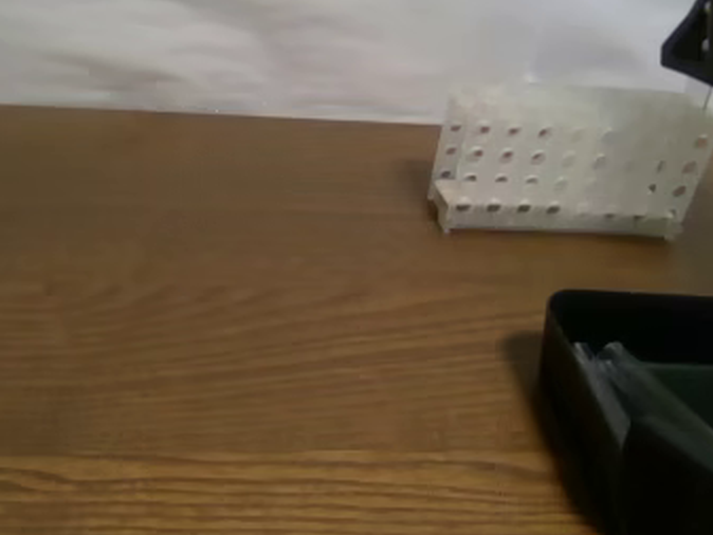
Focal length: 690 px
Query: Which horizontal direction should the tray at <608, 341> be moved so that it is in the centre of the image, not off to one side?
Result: left
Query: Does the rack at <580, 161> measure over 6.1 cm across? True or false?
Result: true
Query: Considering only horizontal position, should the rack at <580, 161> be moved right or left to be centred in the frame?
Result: left
